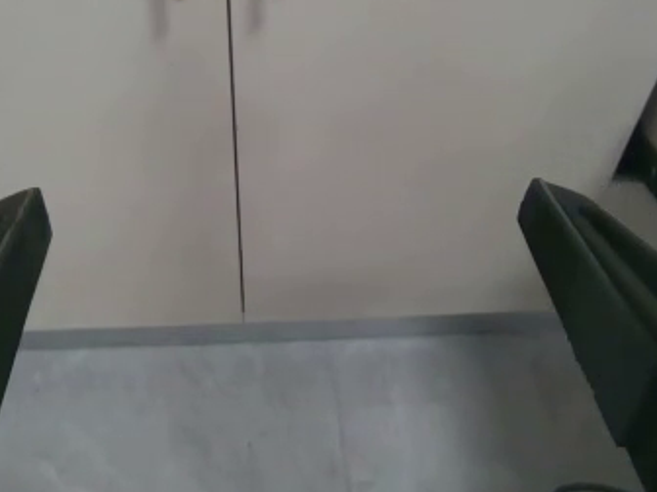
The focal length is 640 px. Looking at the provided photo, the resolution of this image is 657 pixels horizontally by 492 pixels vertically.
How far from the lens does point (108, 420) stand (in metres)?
0.86

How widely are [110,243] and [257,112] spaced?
0.25 metres

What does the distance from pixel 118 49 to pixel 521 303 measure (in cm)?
61.8

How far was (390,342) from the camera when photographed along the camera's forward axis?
3.280 ft

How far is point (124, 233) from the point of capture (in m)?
0.71

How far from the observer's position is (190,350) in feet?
3.13

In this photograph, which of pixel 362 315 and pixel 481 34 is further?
pixel 362 315

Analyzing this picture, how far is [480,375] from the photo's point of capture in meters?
0.97

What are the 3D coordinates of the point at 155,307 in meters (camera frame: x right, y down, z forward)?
(-0.228, 0.081, 0.812)

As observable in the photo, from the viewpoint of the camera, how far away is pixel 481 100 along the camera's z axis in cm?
64.5

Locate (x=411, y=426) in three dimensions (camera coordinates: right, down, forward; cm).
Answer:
(11.1, 24.9, 90.1)

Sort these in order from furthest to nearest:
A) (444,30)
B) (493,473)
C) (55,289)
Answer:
1. (493,473)
2. (55,289)
3. (444,30)

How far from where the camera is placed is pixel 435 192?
728mm

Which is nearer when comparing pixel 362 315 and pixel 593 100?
pixel 593 100

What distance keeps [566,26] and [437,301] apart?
1.287ft

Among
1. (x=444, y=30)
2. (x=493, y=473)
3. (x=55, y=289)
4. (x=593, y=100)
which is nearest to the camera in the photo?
(x=444, y=30)

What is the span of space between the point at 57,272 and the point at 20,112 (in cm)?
23.0

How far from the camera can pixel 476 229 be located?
77.9cm

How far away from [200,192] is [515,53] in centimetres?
34.2

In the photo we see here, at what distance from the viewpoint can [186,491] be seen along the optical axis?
0.80 metres

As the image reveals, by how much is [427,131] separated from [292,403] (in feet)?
1.46

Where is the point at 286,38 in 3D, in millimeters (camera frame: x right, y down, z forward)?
(-39, -188, 567)
